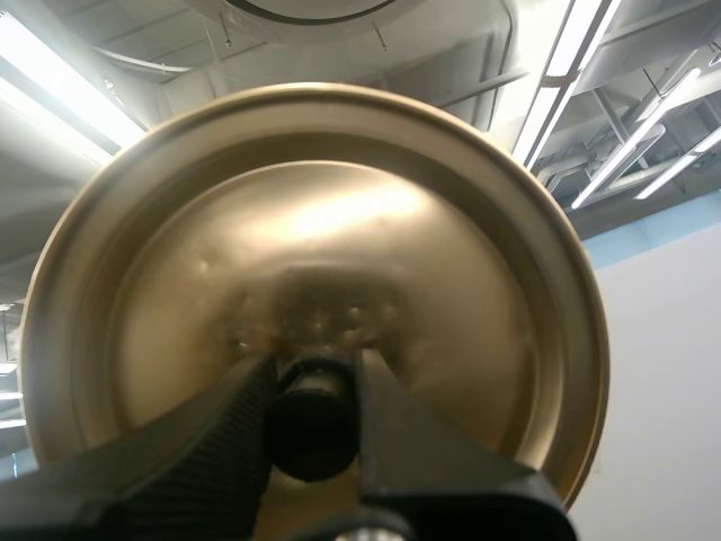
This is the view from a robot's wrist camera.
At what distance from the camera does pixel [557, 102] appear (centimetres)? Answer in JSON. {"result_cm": 242.3}
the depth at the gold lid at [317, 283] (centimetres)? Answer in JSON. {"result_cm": 14.3}
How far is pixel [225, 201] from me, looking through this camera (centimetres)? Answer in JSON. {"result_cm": 14.3}
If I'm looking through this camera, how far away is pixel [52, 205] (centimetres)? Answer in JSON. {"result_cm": 222.2}
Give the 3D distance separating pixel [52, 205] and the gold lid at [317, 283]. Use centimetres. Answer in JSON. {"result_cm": 264.7}
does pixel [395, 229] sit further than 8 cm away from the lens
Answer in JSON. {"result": true}
